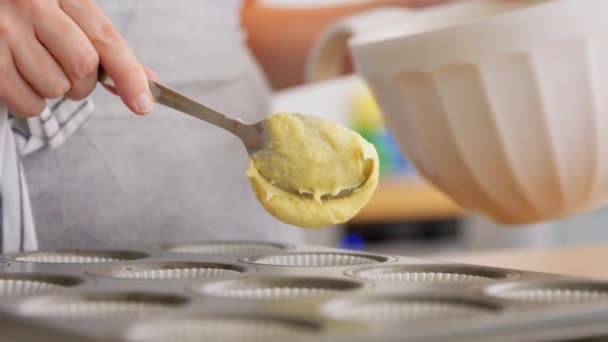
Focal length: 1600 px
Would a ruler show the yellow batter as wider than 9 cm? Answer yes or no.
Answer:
No.
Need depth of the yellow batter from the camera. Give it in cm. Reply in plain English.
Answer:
About 82.9 cm.
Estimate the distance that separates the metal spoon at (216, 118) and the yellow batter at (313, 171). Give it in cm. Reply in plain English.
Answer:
Around 5.8 cm, point to point.
